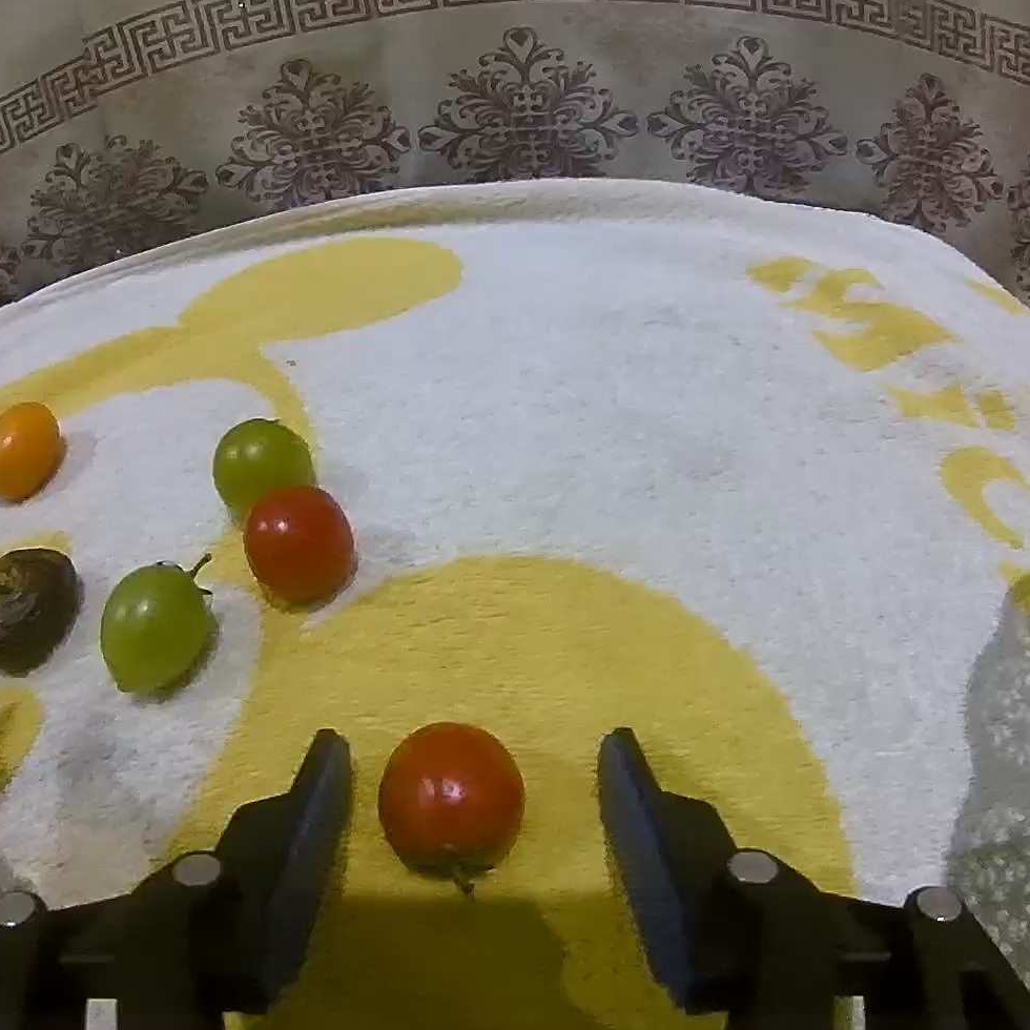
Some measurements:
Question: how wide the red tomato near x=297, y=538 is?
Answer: 2.7 cm

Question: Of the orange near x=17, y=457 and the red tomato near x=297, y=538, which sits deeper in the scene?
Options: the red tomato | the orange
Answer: the orange

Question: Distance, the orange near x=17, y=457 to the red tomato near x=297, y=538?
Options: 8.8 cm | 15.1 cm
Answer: 15.1 cm

